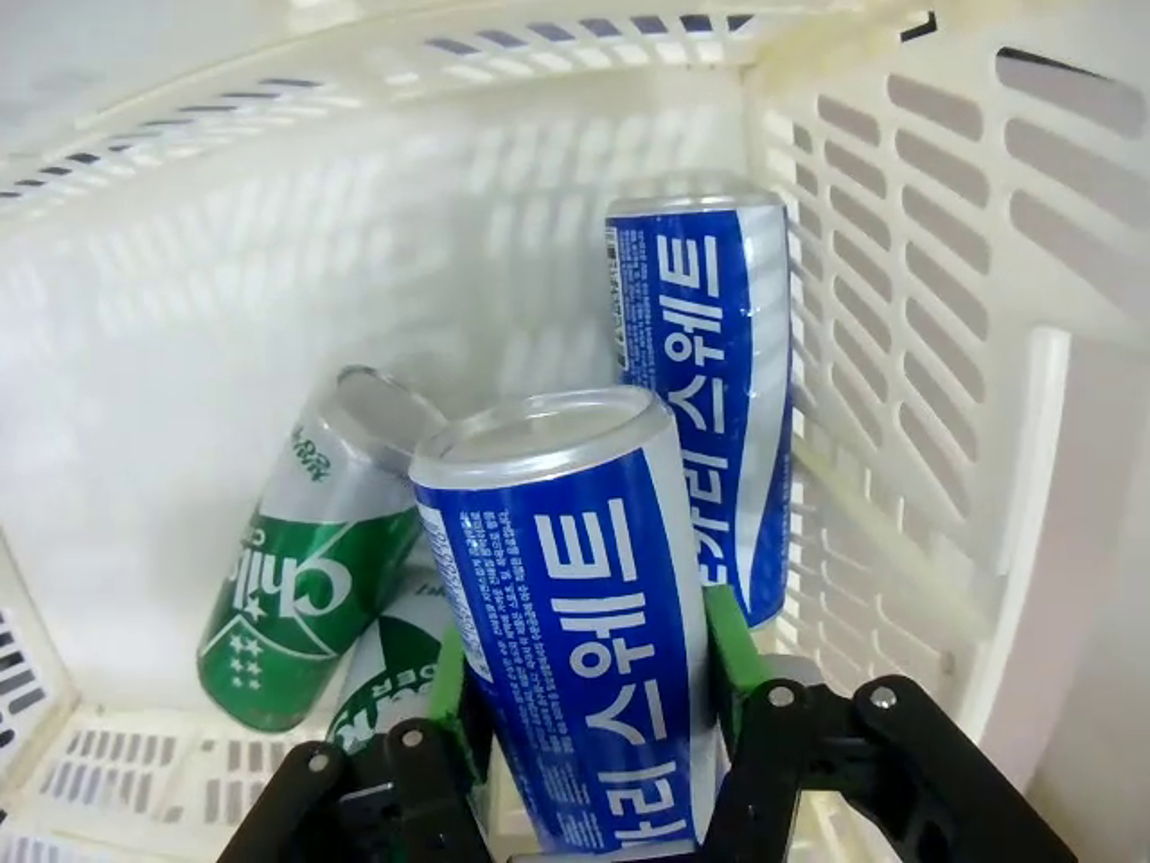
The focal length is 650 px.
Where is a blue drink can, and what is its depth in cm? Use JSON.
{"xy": [566, 596], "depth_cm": 11.3}
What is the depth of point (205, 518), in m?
0.230
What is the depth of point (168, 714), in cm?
26.1
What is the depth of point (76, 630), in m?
0.247
